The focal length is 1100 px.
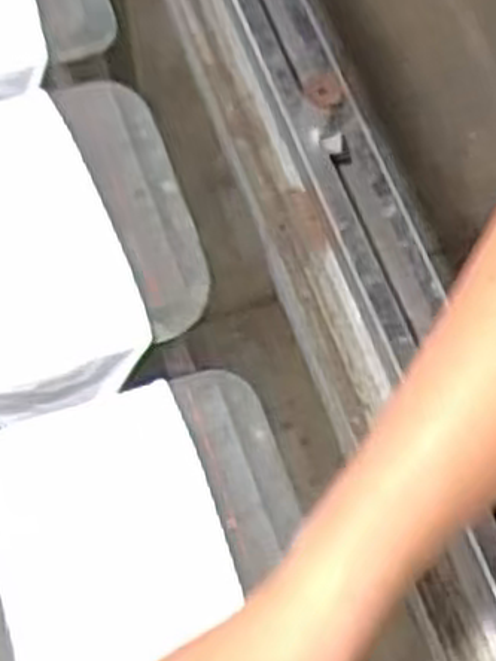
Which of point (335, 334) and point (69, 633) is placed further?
point (335, 334)

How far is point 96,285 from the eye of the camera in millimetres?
679

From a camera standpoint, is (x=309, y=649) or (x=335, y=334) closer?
(x=309, y=649)

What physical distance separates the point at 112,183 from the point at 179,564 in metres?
0.265

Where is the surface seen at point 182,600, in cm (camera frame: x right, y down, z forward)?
(-3.5, 14.4, 57.8)

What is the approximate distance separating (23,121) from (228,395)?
0.837 feet

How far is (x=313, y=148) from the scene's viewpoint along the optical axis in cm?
70.1

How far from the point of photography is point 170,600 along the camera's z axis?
0.579 meters

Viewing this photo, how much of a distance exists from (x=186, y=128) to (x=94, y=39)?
96.8 centimetres

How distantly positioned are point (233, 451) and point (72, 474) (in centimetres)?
9.1

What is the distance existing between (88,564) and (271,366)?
0.994 metres

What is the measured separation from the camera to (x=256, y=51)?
748 millimetres

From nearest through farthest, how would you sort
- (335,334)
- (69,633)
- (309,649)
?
(309,649)
(69,633)
(335,334)

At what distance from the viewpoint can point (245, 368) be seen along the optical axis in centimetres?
156.0

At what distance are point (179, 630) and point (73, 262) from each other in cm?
24.2

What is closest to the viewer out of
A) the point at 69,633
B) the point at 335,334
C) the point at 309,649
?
the point at 309,649

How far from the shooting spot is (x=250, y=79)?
77.1cm

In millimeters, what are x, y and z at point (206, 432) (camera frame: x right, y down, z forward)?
(-24, 59, 636)

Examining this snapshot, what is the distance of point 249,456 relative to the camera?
2.051 ft

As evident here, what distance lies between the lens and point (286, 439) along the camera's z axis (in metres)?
1.522

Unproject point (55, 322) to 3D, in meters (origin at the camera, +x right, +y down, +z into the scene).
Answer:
(-0.115, -0.004, 0.672)

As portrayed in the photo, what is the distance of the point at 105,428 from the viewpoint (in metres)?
0.628
